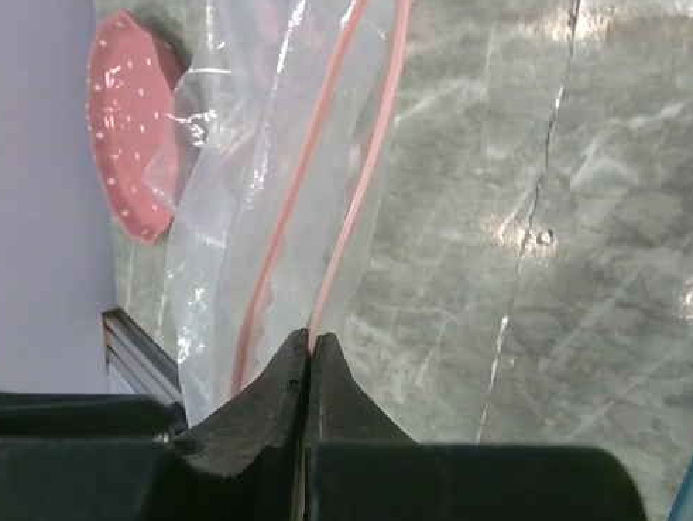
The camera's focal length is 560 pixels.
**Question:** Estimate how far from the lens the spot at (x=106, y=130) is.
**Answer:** The spot at (x=106, y=130) sits about 54.5 centimetres away.

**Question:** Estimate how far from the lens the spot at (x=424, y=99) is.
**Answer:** The spot at (x=424, y=99) sits about 26.9 centimetres away.

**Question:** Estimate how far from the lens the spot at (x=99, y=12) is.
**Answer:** The spot at (x=99, y=12) sits about 54.1 centimetres away.

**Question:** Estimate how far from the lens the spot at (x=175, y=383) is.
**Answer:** The spot at (x=175, y=383) sits about 56.5 centimetres away.

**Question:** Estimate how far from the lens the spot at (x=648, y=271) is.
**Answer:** The spot at (x=648, y=271) sits about 20.7 centimetres away.

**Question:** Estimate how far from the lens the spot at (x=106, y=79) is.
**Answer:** The spot at (x=106, y=79) sits about 52.6 centimetres away.

